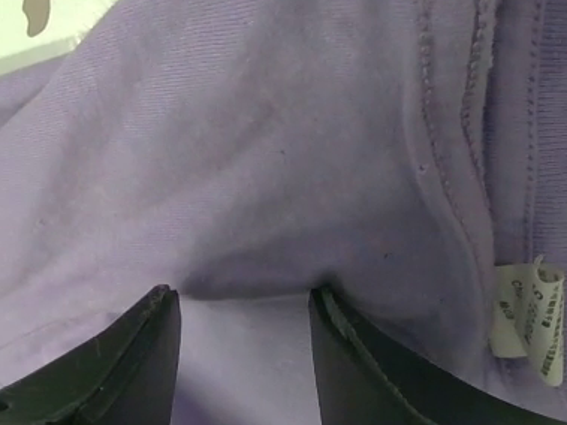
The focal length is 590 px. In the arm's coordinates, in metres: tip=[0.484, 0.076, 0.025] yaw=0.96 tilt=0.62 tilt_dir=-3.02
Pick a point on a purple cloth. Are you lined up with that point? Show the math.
Purple cloth: at (290, 115)
Going straight down, the gripper lands at: (251, 288)
Offset right in the picture: about 0.011 m
Offset up in the picture: about 0.047 m
Picture right, in the arm's axes = (cos(yaw), sin(yaw)) = (cos(0.96), sin(0.96)) = (0.574, 0.819)
Picture up, in the arm's axes = (-sin(yaw), cos(yaw)) = (-0.819, 0.574)
Move = offset right * picture right + offset up * picture up = 0.011 * (0.574, 0.819) + 0.047 * (-0.819, 0.574) = (-0.032, 0.036) m
Goal = tip + move = (0.484, 0.076) + (-0.032, 0.036) = (0.452, 0.112) m
Distance to move = sqrt((-0.032)^2 + 0.036^2) = 0.048 m
Lined up (within 0.02 m)? 0.048 >= 0.02, so no
